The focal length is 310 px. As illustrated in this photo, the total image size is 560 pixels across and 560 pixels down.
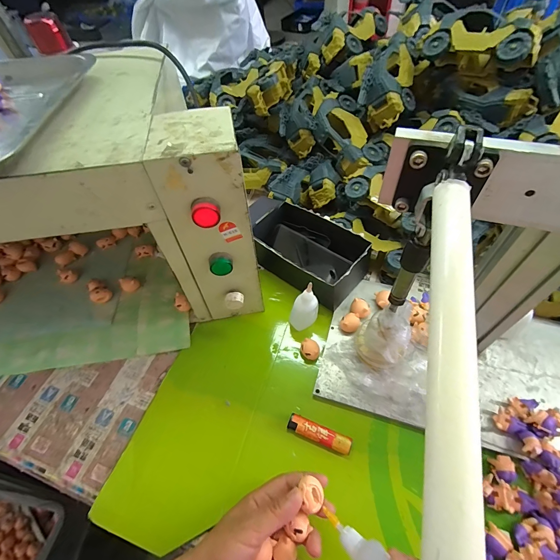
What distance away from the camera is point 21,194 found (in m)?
0.276

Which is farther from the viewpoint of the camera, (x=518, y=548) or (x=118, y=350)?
(x=118, y=350)

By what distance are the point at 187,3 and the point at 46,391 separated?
887 millimetres

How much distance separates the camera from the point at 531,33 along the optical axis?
0.417 m

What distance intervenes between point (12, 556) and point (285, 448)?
2.454ft

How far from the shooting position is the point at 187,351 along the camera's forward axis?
0.460m

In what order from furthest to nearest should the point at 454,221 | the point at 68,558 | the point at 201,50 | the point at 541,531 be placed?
the point at 201,50, the point at 68,558, the point at 541,531, the point at 454,221

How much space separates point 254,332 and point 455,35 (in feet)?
1.812

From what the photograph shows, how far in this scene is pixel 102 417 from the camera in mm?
413

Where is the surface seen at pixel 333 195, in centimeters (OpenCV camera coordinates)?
(9.7, -15.2, 55.4)

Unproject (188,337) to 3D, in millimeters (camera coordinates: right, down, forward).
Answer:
(-140, 87, 471)

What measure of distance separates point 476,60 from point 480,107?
68mm

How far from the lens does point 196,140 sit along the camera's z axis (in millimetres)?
276

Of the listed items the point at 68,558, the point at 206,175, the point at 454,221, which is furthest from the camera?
the point at 68,558

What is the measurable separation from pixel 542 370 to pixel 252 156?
585mm

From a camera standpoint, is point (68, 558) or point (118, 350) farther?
point (68, 558)

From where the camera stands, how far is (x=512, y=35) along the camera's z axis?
42.9cm

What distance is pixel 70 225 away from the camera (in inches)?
12.02

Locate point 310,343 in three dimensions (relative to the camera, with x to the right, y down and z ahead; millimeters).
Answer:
(44, 91, 439)

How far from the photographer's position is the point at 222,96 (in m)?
0.677

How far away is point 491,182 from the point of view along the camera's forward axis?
22.1cm

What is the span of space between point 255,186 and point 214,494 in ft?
1.705

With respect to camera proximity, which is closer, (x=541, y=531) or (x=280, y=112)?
(x=541, y=531)
